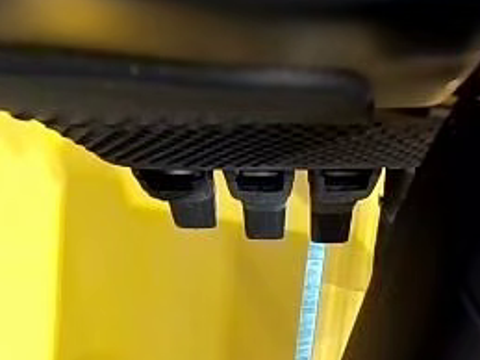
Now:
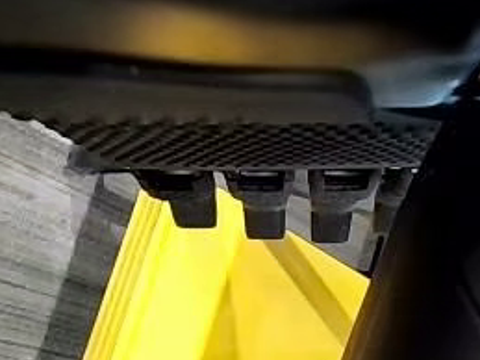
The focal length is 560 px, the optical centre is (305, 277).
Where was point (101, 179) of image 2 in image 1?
out of view
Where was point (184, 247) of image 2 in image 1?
hidden
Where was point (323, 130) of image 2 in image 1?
on the gripper
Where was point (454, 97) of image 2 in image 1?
on the gripper
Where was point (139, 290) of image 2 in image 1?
out of view
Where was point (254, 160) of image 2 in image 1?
on the gripper
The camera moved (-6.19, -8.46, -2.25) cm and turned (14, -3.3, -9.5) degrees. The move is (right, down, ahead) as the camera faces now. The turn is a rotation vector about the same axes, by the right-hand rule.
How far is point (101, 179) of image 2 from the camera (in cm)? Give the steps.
Match in image 1: out of view, so can't triangulate
Estimated depth ≈ 59.8 cm
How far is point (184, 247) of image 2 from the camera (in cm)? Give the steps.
Match in image 1: hidden, so can't triangulate
Estimated depth ≈ 48.9 cm
